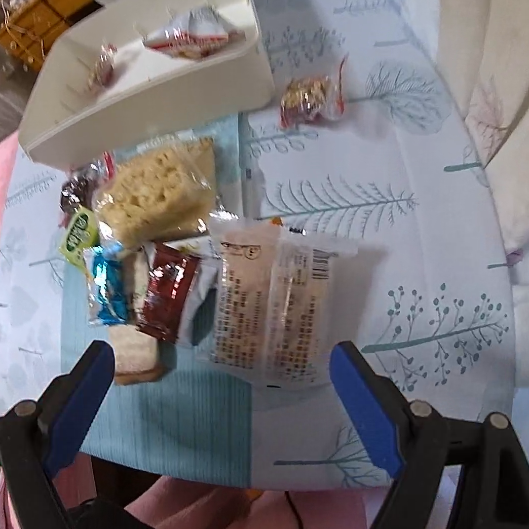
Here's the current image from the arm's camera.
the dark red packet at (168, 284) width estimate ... 3 centimetres
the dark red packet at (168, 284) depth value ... 24 centimetres
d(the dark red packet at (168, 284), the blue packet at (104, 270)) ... 7 centimetres
